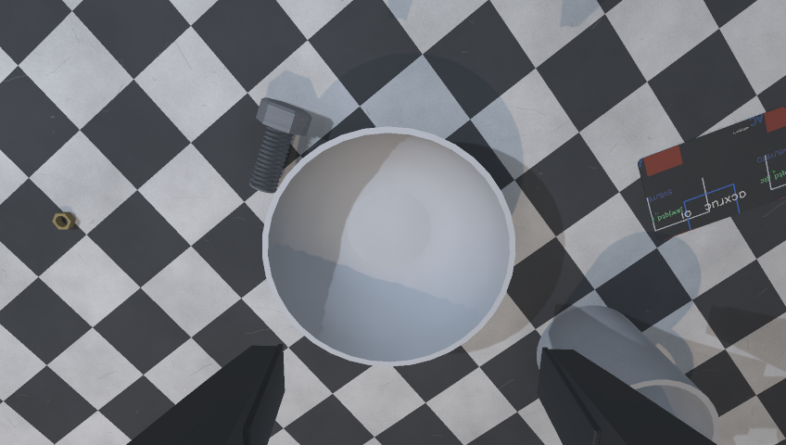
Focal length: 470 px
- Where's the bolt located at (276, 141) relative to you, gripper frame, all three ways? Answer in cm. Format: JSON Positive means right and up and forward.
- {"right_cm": -6.5, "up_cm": 5.0, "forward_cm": 14.2}
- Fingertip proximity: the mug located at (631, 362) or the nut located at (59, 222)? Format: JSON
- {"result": "mug"}
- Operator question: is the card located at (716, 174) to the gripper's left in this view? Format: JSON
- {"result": false}
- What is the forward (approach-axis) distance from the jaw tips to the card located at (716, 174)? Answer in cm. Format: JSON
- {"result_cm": 15.5}
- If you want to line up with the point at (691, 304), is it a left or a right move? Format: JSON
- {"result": "right"}
